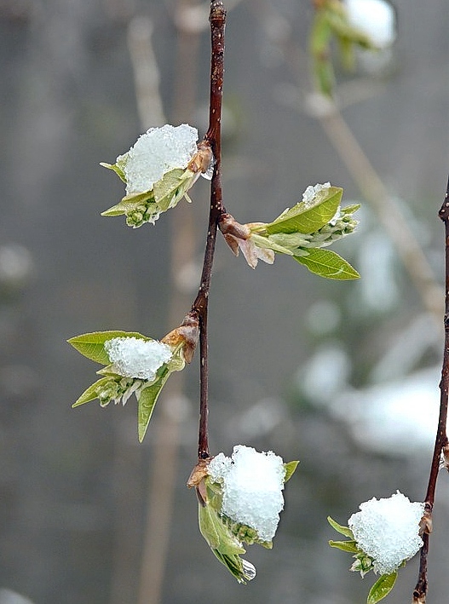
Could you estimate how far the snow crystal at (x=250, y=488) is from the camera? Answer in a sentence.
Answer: Its depth is about 22.9 cm.
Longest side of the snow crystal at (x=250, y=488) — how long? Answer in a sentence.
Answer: It's about 2.2 cm long.
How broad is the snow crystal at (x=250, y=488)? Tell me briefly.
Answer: The snow crystal at (x=250, y=488): about 1.5 cm.
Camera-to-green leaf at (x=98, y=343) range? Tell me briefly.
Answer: 23.6 cm, roughly.
